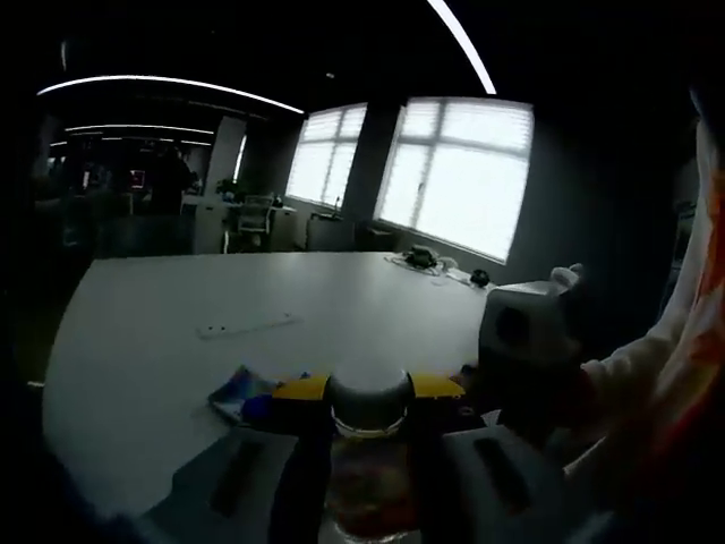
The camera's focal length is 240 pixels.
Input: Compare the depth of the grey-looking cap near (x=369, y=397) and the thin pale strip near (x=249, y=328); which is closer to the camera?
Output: That would be the grey-looking cap.
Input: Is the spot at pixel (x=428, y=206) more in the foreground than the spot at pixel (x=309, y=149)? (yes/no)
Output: yes
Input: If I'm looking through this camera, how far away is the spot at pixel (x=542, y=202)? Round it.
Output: Roughly 1.8 meters from the viewpoint.
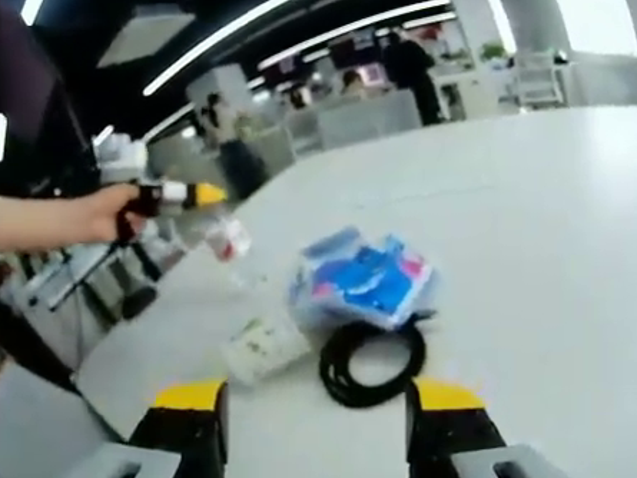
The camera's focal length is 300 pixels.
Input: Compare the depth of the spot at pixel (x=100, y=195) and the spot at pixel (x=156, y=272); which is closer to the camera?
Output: That would be the spot at pixel (x=100, y=195).
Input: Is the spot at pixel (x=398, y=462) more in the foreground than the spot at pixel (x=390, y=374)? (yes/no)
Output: yes
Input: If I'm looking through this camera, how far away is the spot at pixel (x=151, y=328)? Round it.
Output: Roughly 0.5 meters from the viewpoint.
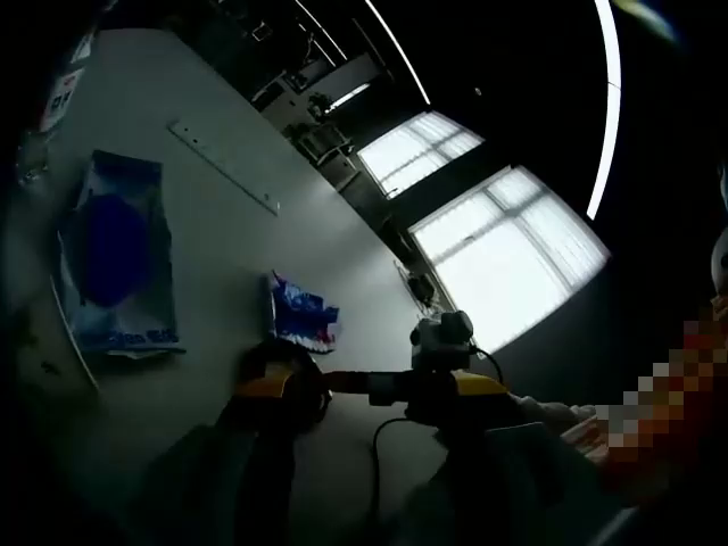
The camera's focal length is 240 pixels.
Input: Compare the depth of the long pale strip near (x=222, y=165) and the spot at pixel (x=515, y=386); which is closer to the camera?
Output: That would be the long pale strip near (x=222, y=165).
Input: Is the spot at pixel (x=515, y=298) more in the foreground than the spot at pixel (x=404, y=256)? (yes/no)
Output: yes
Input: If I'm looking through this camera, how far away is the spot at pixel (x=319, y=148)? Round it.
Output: Roughly 3.0 meters from the viewpoint.
